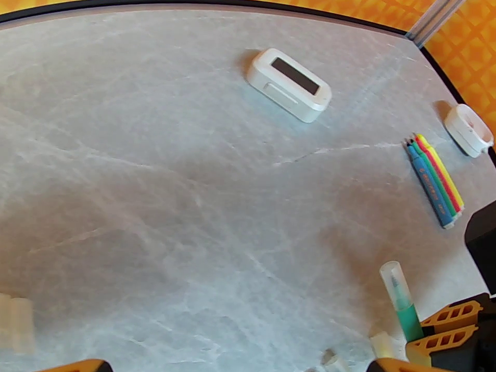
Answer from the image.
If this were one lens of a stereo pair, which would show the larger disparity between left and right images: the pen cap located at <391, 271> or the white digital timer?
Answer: The pen cap.
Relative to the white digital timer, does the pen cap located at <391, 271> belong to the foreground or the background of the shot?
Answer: The foreground.
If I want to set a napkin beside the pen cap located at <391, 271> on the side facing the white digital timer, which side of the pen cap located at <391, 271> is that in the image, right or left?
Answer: Left.
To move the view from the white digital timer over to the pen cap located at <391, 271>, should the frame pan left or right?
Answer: Right.
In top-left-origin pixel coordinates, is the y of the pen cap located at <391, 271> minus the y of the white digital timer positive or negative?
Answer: Positive.
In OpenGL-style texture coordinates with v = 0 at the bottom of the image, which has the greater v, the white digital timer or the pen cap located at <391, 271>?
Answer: The white digital timer.
